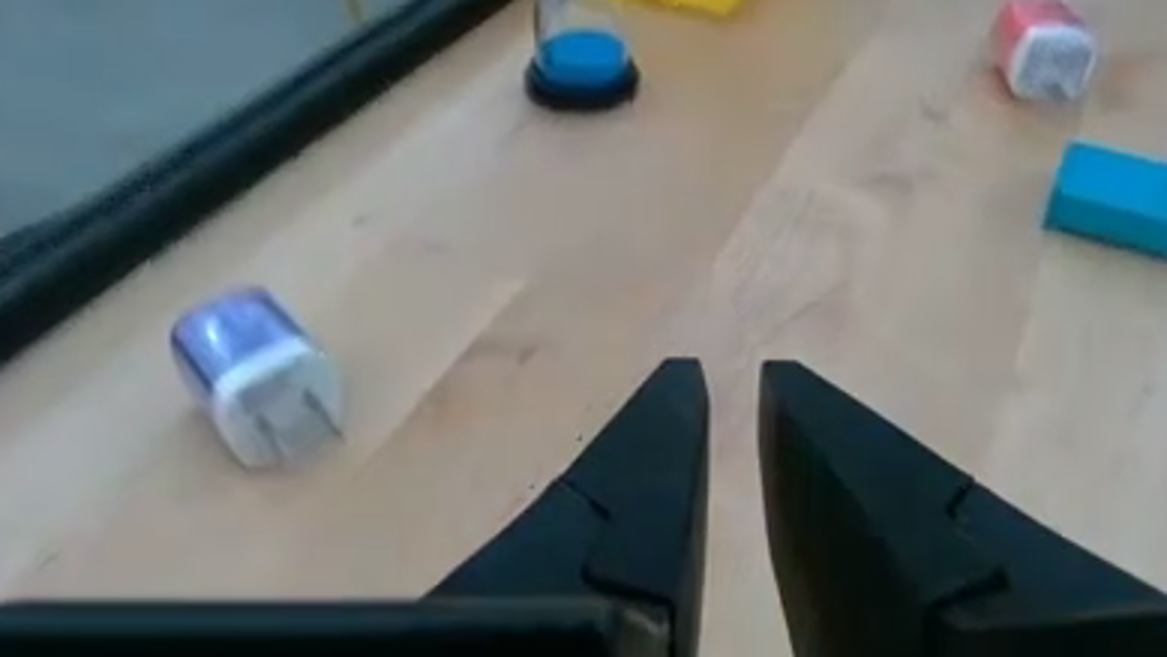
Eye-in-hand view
Query: After mirroring the image left-to-right, which would appear higher, the blue block near <1150, 208> or the purple roll?
Result: the blue block
Query: To stop the purple roll from being pushed sideways into the blue block near <1150, 208>, which side of the purple roll should a stopper go on, left or right, as the camera sees it?
Result: right
Query: If the purple roll were shoved straight away from the blue block near <1150, 208>, which way would it slide in the camera's view, right or left?
Result: left
Query: If you scatter-plot the objects' pixel coordinates on matplotlib's default y-up axes without inverting them, which of the purple roll or the blue block near <1150, 208> is plotted lower?
Result: the blue block
